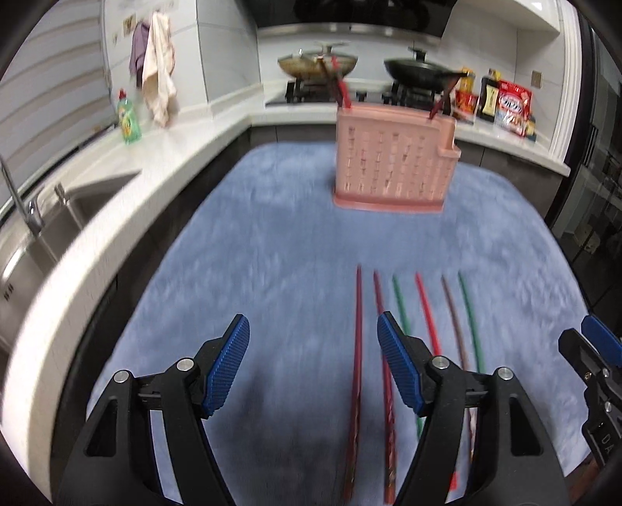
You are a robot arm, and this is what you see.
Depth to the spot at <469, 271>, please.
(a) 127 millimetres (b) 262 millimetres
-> (b) 262 millimetres
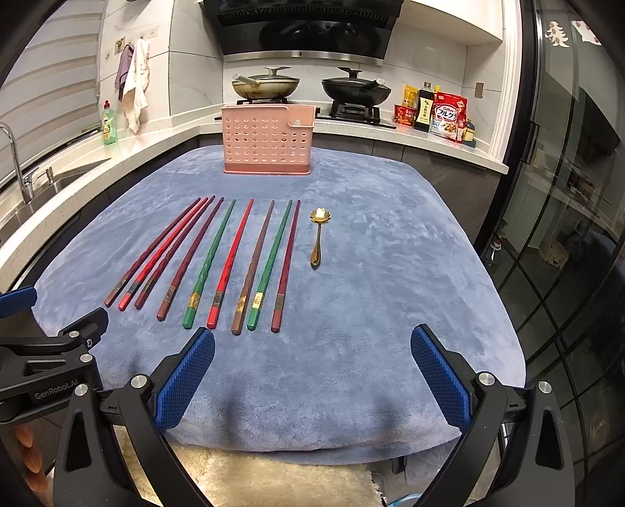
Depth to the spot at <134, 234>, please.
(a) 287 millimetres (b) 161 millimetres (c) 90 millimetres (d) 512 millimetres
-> (a) 287 millimetres
